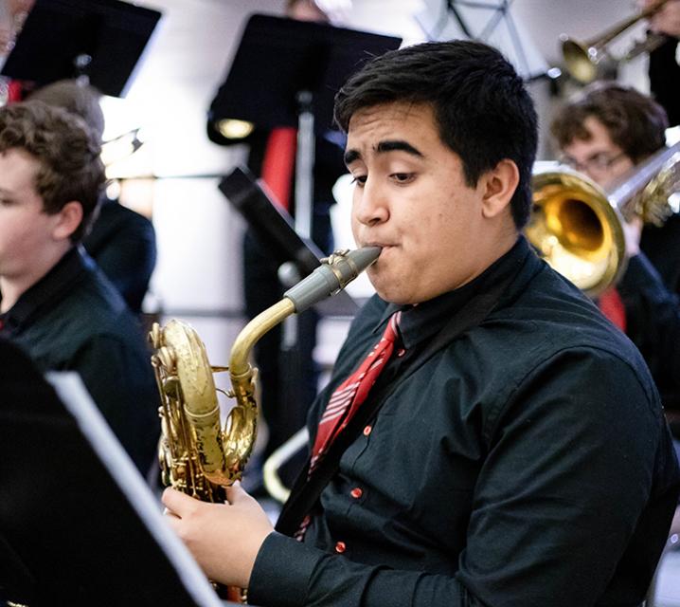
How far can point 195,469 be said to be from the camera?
1676 mm

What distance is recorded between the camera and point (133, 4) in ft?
10.8

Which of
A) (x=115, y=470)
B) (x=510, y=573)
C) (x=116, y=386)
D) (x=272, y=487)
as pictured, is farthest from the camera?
(x=272, y=487)

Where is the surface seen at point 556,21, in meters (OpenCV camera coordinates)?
(1.37, -1.78, 6.38)

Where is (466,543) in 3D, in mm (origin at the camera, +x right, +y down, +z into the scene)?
(176, 334, 1406)

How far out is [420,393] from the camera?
4.96 feet

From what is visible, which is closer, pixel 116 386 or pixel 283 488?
pixel 116 386

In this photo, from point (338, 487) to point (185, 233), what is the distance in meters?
5.45

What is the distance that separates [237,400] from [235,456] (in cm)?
9

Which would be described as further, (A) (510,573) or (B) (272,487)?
(B) (272,487)

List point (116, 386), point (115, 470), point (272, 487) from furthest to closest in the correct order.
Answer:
point (272, 487)
point (116, 386)
point (115, 470)

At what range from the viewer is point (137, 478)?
3.24 ft

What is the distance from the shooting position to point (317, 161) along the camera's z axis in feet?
13.3

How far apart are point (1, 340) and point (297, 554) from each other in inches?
23.9

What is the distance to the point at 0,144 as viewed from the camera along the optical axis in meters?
2.25

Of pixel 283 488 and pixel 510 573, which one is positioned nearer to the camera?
pixel 510 573

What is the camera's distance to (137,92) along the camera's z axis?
6926mm

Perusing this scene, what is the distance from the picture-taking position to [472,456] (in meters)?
1.39

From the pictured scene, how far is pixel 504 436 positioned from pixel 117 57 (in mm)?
2443

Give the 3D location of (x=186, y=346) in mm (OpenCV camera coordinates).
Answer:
(-243, 68, 1594)

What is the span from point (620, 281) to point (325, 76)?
4.55ft

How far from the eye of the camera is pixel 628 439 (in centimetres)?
133

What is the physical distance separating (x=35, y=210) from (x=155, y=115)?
190 inches
